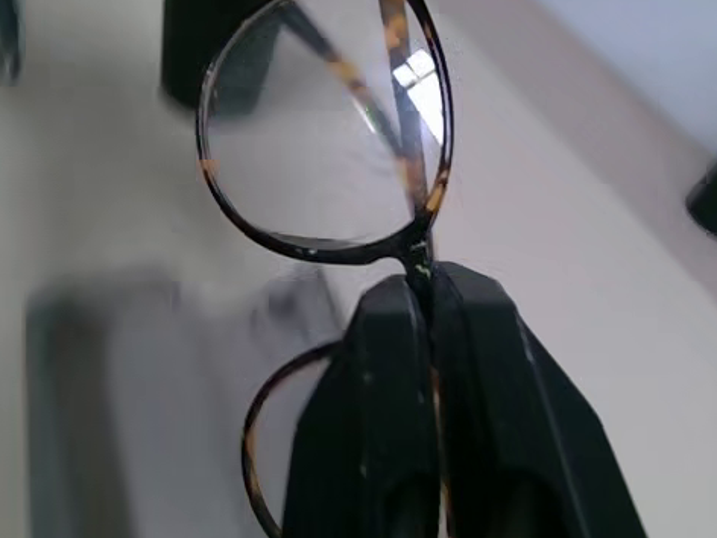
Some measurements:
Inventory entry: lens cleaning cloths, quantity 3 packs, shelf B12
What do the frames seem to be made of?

Tortoiseshell-patterned plastic.

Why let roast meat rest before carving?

Resting helps the meat hold on to its juices when it is cut.

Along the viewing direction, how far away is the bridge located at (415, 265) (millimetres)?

108

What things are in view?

A pair of glasses in a black gripper, with a blurry greyish container-like object and some dark objects on a pale surface.

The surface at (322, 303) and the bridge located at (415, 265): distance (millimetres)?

184

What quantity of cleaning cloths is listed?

3 packs

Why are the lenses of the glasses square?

They aren't; they're round.

